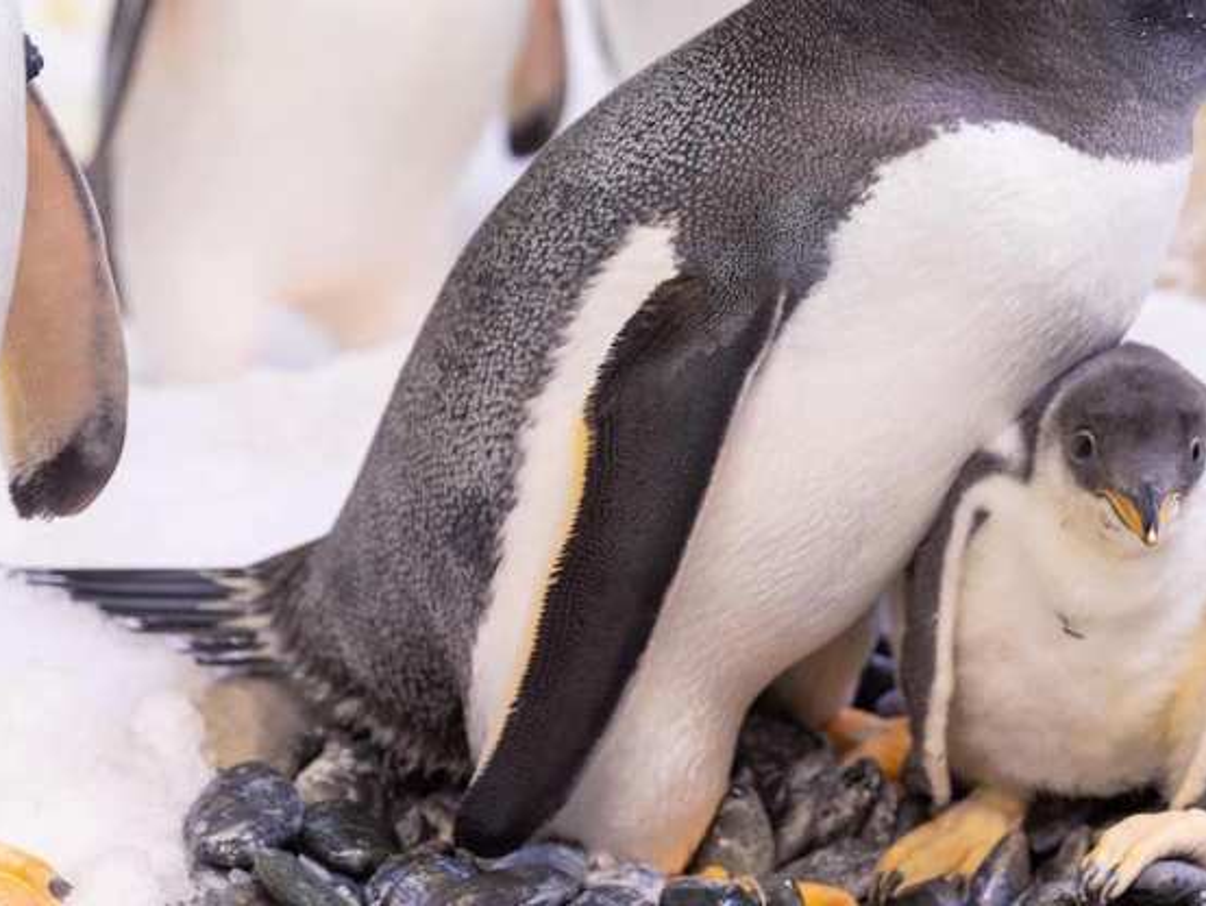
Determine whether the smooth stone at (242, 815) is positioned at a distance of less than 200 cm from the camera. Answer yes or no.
yes
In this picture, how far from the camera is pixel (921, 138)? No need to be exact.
Pixel (921, 138) sits about 139 cm away.
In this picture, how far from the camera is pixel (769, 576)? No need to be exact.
145 cm, roughly.
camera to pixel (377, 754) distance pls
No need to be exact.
I'd say 155 cm.
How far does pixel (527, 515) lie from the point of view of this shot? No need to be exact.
Close to 144 cm.
